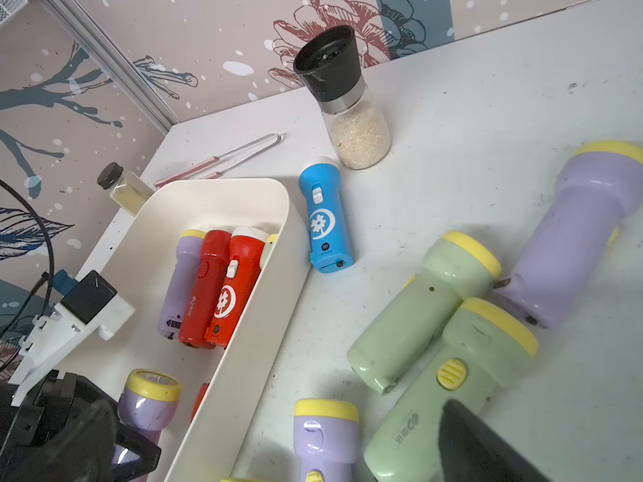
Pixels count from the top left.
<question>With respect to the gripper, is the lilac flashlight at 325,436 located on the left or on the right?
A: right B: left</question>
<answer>A</answer>
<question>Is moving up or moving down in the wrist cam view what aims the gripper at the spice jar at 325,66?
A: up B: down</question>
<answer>A</answer>
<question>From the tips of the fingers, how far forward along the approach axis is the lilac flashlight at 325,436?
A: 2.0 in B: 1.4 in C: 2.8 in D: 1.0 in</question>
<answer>C</answer>
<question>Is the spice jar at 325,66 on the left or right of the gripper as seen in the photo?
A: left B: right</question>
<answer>B</answer>
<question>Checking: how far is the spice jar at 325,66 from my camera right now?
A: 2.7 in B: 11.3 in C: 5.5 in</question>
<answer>B</answer>
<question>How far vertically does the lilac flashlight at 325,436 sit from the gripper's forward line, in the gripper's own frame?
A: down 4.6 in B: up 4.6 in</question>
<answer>A</answer>
